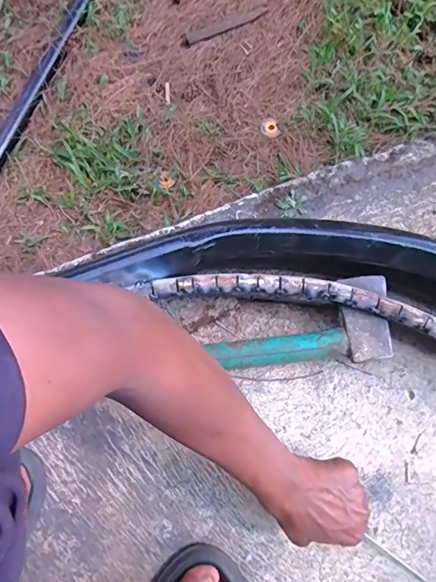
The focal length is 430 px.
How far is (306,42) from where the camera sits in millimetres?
1178

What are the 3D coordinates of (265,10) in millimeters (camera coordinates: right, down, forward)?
(135, -791, 1212)

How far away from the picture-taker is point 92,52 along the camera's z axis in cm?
117.6

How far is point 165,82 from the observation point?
3.817 feet

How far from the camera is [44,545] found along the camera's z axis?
0.494 m

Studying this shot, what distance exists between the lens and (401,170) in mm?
585

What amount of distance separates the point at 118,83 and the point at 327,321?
3.070ft

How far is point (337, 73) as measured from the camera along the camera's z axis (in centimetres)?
115.8

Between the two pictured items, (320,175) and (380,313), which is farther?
(320,175)

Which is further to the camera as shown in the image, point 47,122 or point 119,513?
point 47,122

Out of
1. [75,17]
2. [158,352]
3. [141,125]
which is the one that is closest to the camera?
[158,352]

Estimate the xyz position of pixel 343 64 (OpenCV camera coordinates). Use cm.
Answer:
(34.0, -61.0, 116.1)

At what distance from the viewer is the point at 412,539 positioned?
0.490 metres

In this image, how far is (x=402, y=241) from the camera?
18.08 inches

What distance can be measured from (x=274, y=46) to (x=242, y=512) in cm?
115.7

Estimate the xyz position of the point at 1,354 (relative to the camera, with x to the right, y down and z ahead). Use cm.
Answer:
(-8.0, 2.3, 15.8)

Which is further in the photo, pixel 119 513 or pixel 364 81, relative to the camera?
pixel 364 81

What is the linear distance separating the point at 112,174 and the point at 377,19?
85.0 centimetres

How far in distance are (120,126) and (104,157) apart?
0.094 meters

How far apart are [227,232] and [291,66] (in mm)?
913

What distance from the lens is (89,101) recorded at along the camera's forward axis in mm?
1130

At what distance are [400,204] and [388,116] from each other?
0.678m

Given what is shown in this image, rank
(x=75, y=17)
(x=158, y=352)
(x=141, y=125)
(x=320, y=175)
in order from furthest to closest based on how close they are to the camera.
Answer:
(x=75, y=17) > (x=141, y=125) > (x=320, y=175) > (x=158, y=352)
